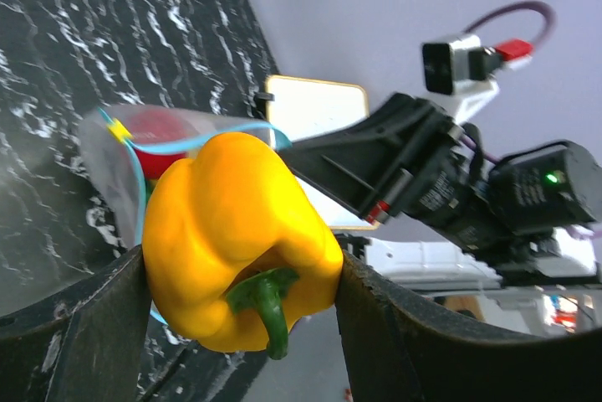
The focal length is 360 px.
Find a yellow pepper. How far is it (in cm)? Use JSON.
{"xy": [243, 257], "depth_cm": 11.2}
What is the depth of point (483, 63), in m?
0.259
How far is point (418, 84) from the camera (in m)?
0.685
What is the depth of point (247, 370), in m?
0.554
